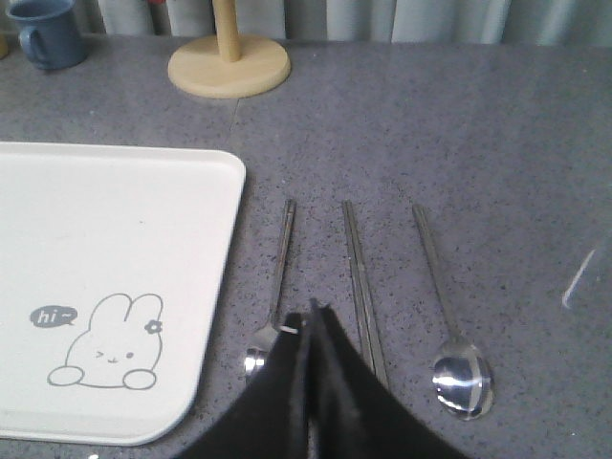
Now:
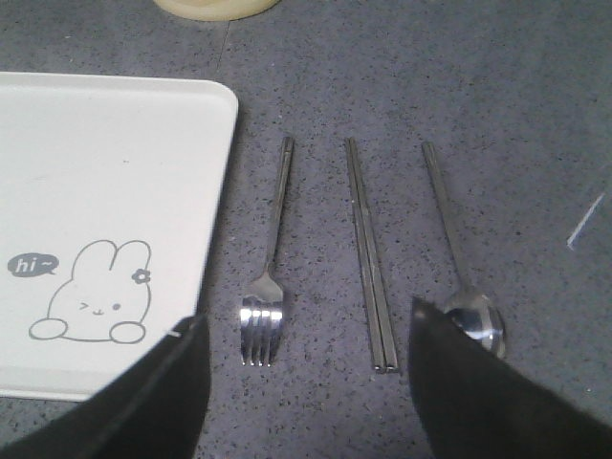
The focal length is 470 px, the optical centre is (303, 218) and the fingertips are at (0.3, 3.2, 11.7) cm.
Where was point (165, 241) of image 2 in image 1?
[176, 294]
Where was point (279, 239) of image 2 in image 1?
[282, 292]
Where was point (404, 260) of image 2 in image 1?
[397, 312]
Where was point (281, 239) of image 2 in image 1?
[283, 292]
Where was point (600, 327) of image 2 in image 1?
[581, 375]
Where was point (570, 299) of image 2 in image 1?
[553, 349]
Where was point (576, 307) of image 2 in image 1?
[558, 356]
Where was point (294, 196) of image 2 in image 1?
[295, 253]
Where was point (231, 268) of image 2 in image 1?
[237, 319]
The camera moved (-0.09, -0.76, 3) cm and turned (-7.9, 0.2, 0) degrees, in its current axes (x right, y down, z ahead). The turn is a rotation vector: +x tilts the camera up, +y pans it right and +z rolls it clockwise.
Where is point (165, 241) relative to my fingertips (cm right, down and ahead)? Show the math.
In image 1: (176, 294)
Lens distortion: small, but there's too little parallax to triangulate reliably
Depth ≈ 31.7 cm
Right of the camera = (x - centre x) · depth / focal length = (165 - 303) · 31.7 / 470 = -9.3 cm
Down from the camera = (y - centre y) · depth / focal length = (241 - 218) · 31.7 / 470 = 1.6 cm
From the fingertips = (right, down, depth) - fingertips = (-9.3, 1.6, 31.7) - (0.3, 3.2, 11.7) = (-9.6, -1.6, 20.0) cm
Is that point where the fingertips would close? no
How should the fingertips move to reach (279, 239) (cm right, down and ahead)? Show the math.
In image 1: (282, 292)
Lens distortion: small
Corrected for the turn = (282, 292) rotated by (7.9, -0.2, 0) degrees = (281, 227)
Disparity in y = 227 - 239 = -12 px
Pixels from centre = 227 - 218 = 9 px
Depth = (focal length · move down - pixels from centre · move ahead) / disparity = (470 · (-0.76) - 9 · 3) / (-12) = (-357.2 - 27) / (-12) = -384.2 / (-12) = 32.0 cm
Right of the camera = (x - centre x) · depth / focal length = (279 - 303) · 32.0 / 470 = -1.6 cm
Down from the camera = (y - centre y) · depth / focal length = (239 - 218) · 32.0 / 470 = 1.4 cm
From the fingertips = (right, down, depth) - fingertips = (-1.6, 1.4, 32.0) - (0.3, 3.2, 11.7) = (-1.9, -1.8, 20.3) cm
Is that point where the fingertips would close? no
